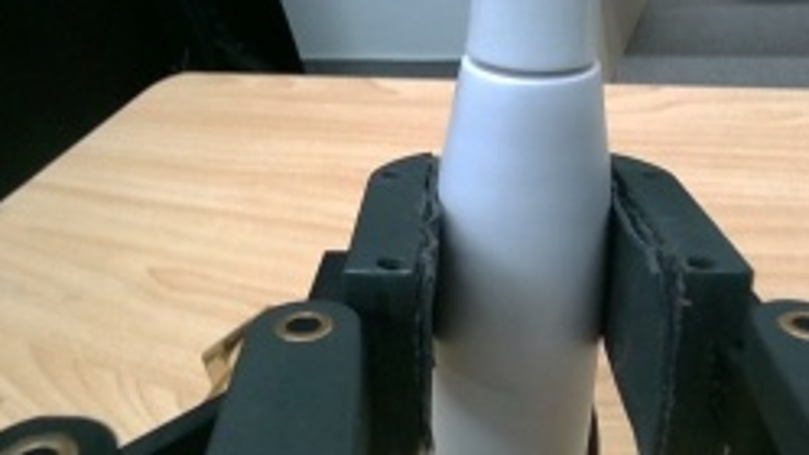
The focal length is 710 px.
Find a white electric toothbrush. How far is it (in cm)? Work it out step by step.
Pixel: (518, 183)
Edge pixels: (440, 166), (609, 172)
Span in the image = sqrt((609 - 440)^2 + (172 - 166)^2) = 169 px
Physical span ≈ 2.1 cm
Depth = focal length * physical span / span in the image = 710 * 2.1 / 169 = 8.8 cm
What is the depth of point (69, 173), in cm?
44.9
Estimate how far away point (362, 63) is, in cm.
162.2
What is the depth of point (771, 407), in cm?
6.4
